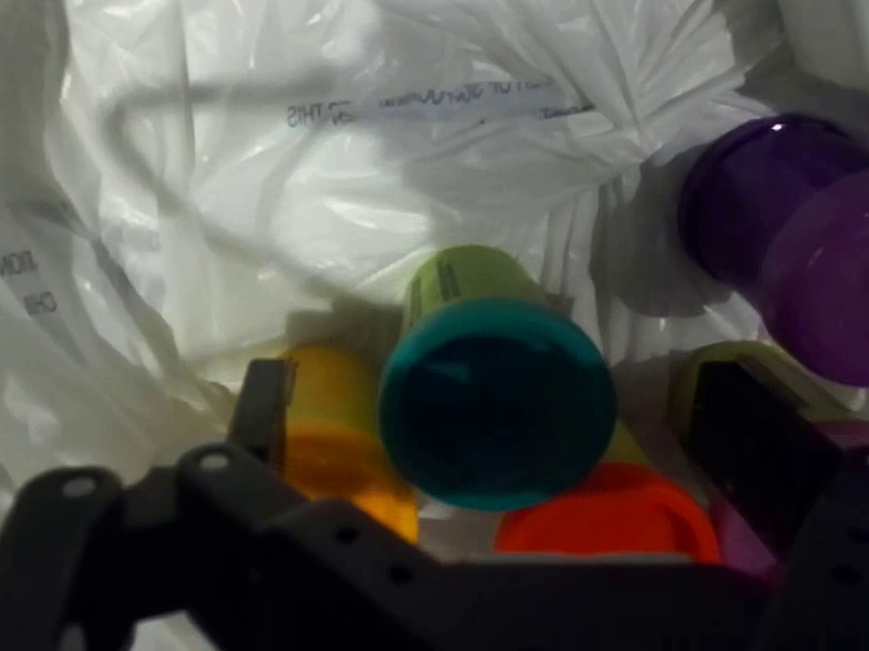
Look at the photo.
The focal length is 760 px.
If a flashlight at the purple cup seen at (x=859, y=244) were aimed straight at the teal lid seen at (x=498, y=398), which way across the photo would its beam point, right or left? left
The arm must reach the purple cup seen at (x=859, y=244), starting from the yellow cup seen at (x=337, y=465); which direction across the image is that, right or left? right
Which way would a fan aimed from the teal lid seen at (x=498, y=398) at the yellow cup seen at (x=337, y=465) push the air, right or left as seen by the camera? left
